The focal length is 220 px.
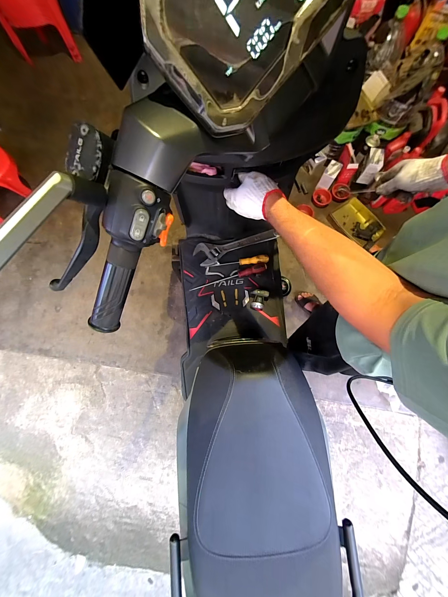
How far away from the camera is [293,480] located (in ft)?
1.688

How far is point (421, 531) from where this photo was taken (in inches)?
41.85

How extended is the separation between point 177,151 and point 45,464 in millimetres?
1835

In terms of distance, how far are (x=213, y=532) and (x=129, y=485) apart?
3.469ft

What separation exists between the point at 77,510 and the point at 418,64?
3445 millimetres

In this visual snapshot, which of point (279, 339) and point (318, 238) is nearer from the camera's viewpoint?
point (318, 238)

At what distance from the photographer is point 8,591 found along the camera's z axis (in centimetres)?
129.2

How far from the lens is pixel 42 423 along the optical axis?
50.13 inches

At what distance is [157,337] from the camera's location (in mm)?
1270

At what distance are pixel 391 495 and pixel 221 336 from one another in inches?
48.57

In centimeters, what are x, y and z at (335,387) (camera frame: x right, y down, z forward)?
(61.1, 48.8, 119.0)

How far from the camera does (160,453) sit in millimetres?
1185

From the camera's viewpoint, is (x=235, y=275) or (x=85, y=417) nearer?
(x=235, y=275)

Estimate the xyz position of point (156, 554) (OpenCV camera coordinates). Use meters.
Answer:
(-0.364, 1.372, 1.167)

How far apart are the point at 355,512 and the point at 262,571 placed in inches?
38.69

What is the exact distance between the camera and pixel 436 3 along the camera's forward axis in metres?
1.473

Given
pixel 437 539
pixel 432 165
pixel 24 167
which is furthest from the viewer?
pixel 24 167

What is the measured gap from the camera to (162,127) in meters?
0.190

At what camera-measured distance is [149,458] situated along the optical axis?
119.2 centimetres

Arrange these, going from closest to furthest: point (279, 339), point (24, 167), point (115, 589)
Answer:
1. point (279, 339)
2. point (115, 589)
3. point (24, 167)

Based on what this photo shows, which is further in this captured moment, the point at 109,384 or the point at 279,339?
the point at 109,384

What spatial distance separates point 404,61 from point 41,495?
3.649 m

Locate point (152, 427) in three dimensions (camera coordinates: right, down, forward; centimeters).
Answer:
(-39.2, 70.9, 119.5)
